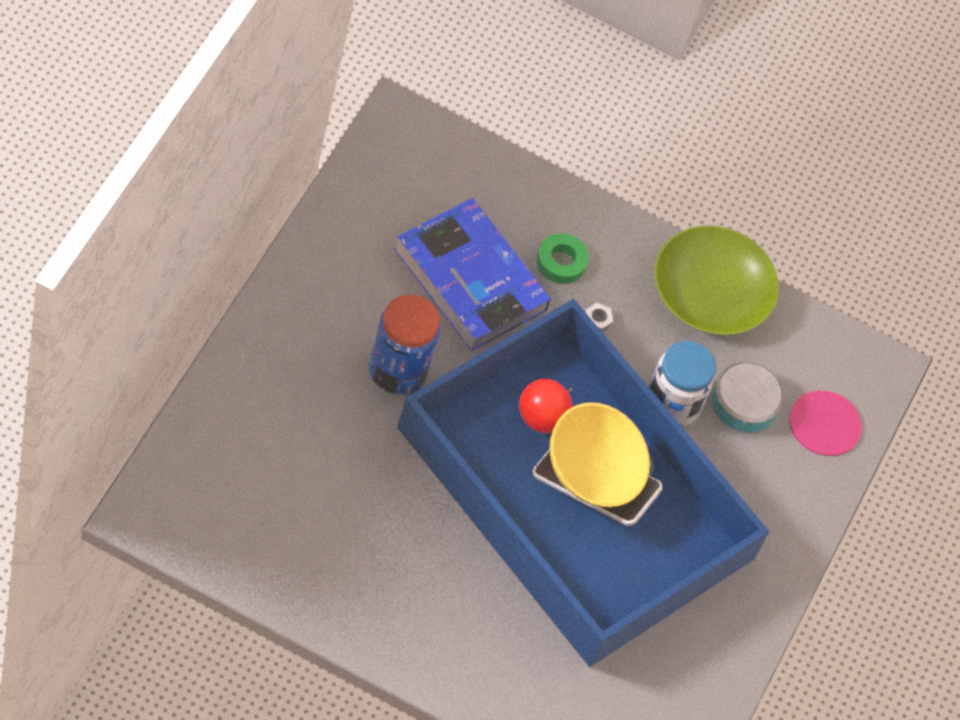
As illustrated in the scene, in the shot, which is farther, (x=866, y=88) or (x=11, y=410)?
(x=866, y=88)

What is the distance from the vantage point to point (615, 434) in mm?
3903

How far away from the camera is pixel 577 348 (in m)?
4.007

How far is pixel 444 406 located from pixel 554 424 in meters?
0.147

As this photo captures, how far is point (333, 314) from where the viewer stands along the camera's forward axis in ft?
13.090

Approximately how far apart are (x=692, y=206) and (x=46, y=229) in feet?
3.398

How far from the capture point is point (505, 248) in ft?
13.264

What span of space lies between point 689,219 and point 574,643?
1.527 metres

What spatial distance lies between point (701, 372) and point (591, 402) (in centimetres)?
15.2

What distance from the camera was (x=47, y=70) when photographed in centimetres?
515.3

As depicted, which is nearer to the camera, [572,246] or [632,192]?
[572,246]

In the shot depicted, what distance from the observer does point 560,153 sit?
523.4cm

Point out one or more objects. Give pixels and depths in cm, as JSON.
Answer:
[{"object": "jar", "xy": [684, 380], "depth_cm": 390.5}]

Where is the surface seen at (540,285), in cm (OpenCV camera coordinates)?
(7.5, -9.2, 402.5)

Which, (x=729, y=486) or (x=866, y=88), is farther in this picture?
(x=866, y=88)

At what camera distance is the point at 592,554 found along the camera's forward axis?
387.9cm

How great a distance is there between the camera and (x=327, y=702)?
4687 mm

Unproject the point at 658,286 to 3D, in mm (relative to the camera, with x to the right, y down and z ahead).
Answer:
(223, -92, 4047)
